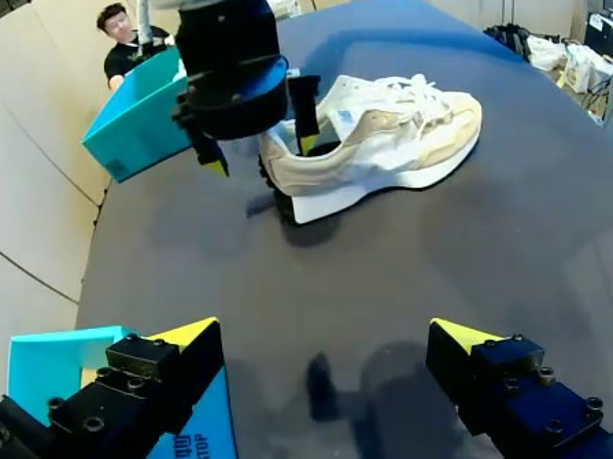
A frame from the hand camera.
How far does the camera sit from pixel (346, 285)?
11.5 in or so.
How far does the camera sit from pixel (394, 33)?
22.5 in or so.
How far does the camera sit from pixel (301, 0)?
67.9 in or so.
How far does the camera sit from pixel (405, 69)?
18.5 in or so.
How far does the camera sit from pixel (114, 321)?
14.1 in or so.
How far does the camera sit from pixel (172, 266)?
14.9 in or so.
